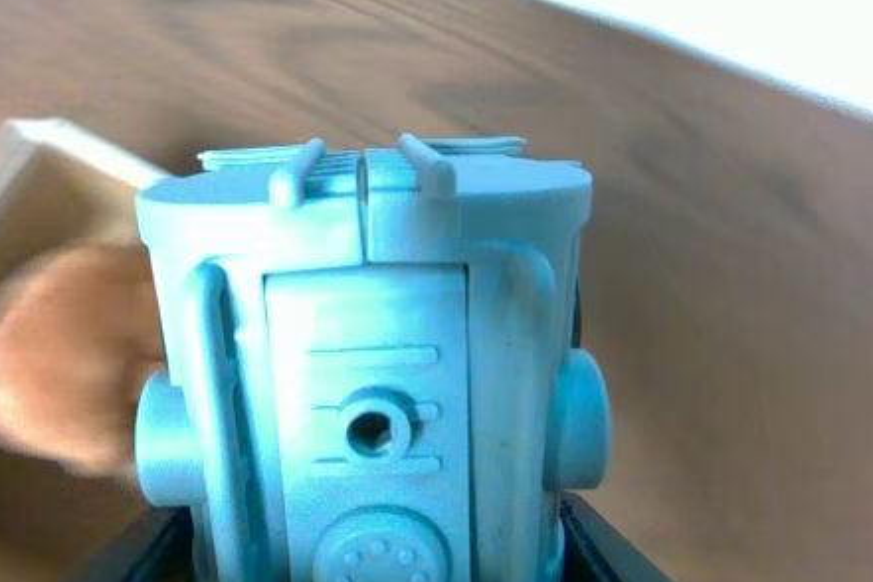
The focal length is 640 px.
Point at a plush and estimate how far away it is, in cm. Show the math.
Position in the image: (54, 359)
Endpoints: (29, 454), (87, 246)
Size in pixels = sqrt((87 - 29)^2 + (454 - 246)^2) = 216 px
Real size: about 9.8 cm
Distance = focal length * real size / size in pixels = 640 * 9.8 / 216 = 29.0 cm
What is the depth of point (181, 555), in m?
0.089
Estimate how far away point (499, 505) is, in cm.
6.9
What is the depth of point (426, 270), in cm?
6.3
